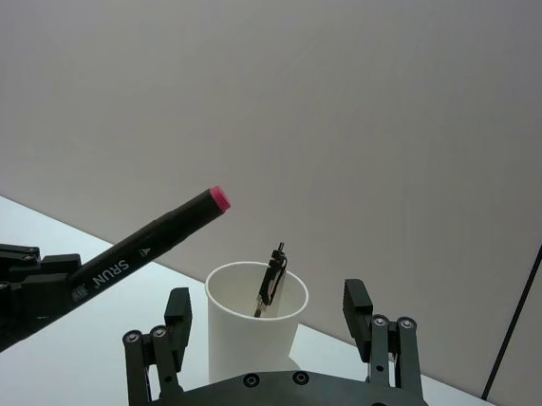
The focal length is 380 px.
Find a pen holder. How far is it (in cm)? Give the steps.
Pixel: (247, 342)
Endpoints: (208, 323), (298, 319)
Apparent span = √((298 - 208)² + (323 - 319)²) = 90 px
Real span ≈ 7.2 cm
Distance = focal length · real span / apparent span = 380 · 7.2 / 90 = 30.4 cm
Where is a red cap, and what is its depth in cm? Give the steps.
Pixel: (219, 197)
Endpoints: (213, 187), (227, 209)
Apparent span = √((227 - 213)² + (209 - 187)²) = 26 px
Real span ≈ 1.3 cm
Distance = focal length · real span / apparent span = 380 · 1.3 / 26 = 19.0 cm
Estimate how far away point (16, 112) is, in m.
0.63
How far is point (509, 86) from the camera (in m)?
0.31
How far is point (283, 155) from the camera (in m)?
0.42
